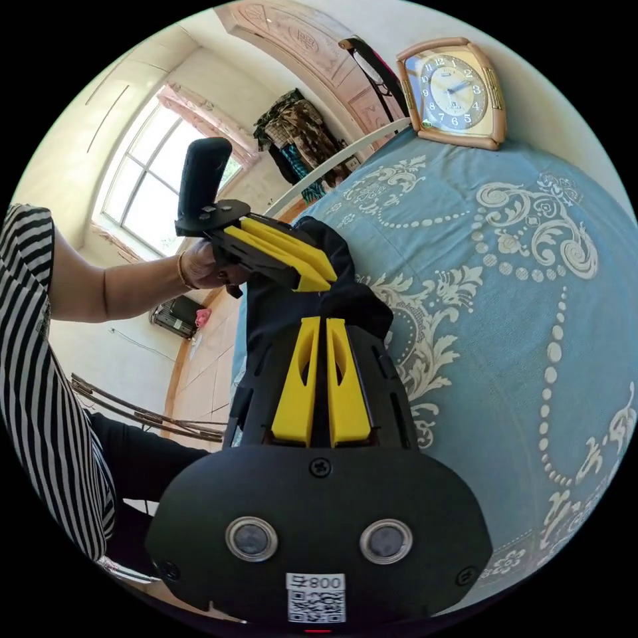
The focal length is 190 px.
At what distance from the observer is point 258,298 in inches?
12.22

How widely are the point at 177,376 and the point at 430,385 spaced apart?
3006mm

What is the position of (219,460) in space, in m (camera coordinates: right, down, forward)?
(-0.031, 0.041, 0.043)

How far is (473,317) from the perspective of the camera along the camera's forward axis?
121mm

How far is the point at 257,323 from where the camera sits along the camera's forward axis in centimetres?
29.2

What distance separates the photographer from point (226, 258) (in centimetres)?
14.7

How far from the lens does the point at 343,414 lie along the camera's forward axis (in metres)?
0.065

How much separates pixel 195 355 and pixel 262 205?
6.175 feet

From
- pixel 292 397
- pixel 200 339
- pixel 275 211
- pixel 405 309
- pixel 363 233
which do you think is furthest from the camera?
pixel 200 339

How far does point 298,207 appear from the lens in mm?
1818

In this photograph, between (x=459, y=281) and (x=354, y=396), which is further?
(x=459, y=281)

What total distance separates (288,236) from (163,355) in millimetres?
2997

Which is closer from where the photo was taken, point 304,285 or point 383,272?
point 304,285

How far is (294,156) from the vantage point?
1.071m

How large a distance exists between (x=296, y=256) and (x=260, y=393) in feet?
0.376

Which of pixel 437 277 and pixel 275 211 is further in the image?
pixel 275 211

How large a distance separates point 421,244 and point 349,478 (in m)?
0.224

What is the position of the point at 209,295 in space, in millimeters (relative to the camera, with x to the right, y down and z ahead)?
(-1579, -410, 2367)

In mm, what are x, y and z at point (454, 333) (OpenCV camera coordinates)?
(108, 8, 127)

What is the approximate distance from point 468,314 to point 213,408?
1483 millimetres

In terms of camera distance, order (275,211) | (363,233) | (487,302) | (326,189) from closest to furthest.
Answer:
(487,302), (363,233), (275,211), (326,189)

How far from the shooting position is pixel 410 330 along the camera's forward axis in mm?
155

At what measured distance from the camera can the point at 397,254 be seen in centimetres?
20.0
